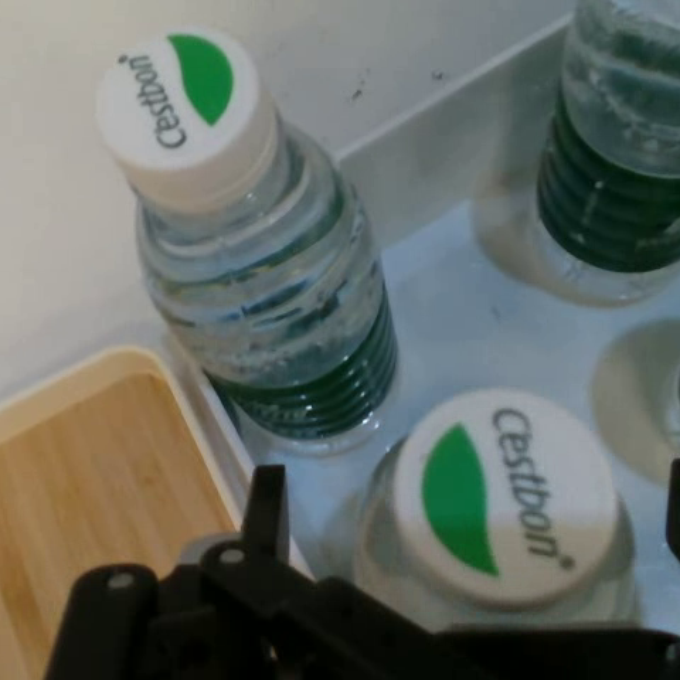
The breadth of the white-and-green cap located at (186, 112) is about 3 cm.
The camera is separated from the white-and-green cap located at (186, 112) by 15 cm.
